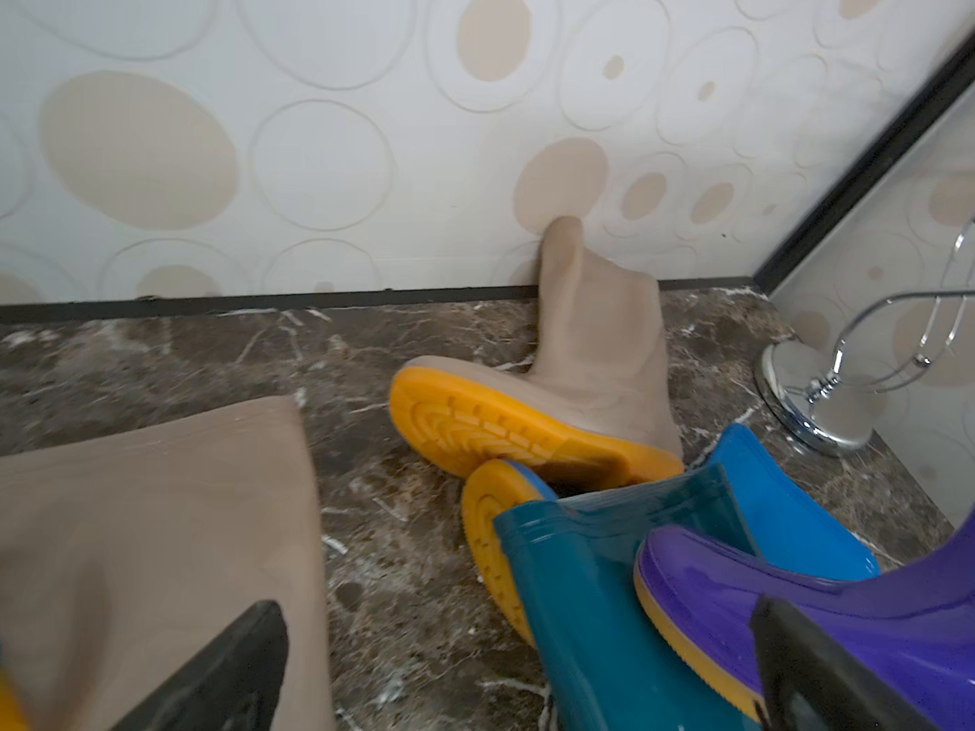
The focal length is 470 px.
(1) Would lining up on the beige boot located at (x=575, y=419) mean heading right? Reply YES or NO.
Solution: YES
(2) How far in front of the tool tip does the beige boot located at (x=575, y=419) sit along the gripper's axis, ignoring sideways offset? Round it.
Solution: 8 inches more.
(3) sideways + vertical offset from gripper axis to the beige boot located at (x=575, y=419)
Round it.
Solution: Shift 2 inches right and 4 inches down.
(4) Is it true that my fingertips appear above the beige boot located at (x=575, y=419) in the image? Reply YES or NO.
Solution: NO.
